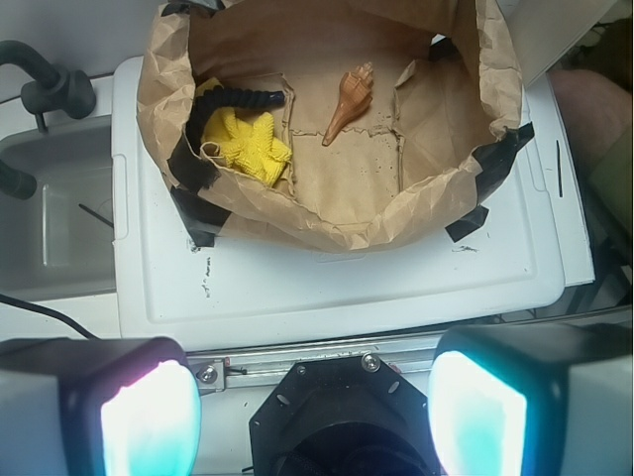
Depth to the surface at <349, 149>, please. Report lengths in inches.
~11.7 inches
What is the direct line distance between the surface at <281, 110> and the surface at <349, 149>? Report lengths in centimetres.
~7.3 centimetres
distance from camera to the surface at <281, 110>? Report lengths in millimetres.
~302 millimetres
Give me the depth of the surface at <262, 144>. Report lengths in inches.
~11.2 inches
